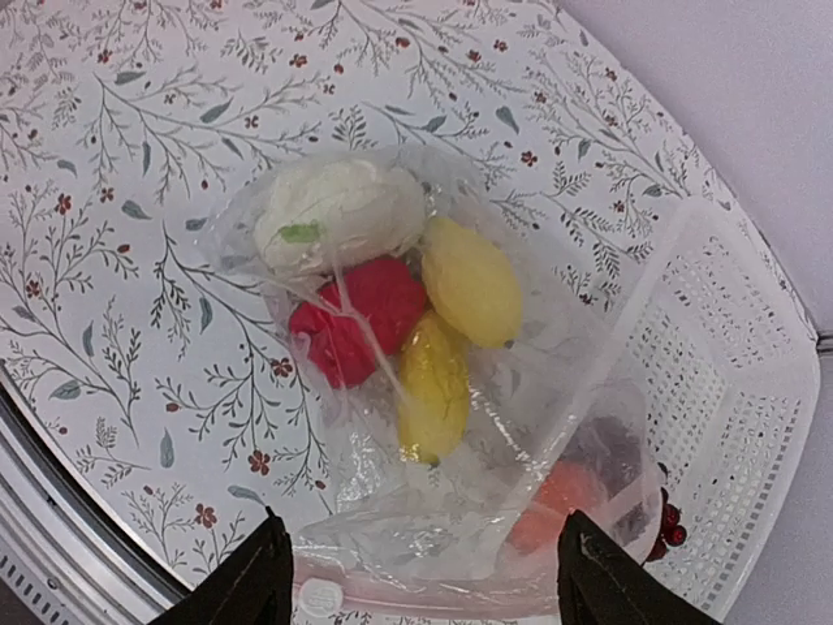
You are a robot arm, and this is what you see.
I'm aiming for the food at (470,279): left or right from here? right
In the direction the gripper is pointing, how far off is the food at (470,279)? around 7.8 inches
